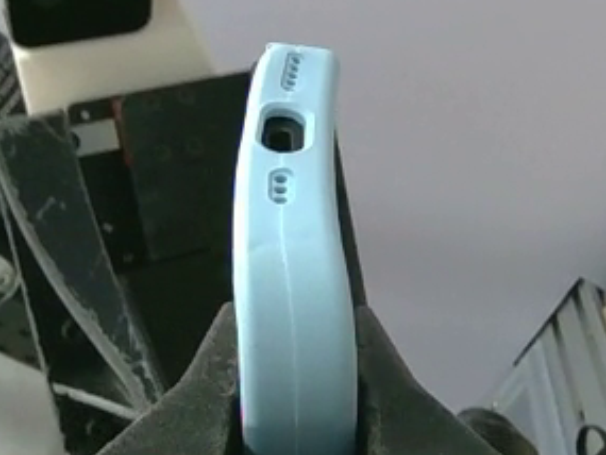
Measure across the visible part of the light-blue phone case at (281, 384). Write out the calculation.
True span ≈ 1.2 cm
Opposite edges: (237, 386), (356, 381)
Span in the image = √((356 - 237)² + (386 - 381)²) = 119 px
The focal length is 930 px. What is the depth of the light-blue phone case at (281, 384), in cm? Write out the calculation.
Depth = focal length × true span / span in the image = 930 × 1.2 / 119 = 9.4 cm
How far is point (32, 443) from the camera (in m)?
0.515
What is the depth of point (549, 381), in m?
0.718
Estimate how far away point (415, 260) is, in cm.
75.8
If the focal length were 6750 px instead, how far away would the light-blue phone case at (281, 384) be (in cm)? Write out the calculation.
Depth = focal length × true span / span in the image = 6750 × 1.2 / 119 = 68.1 cm
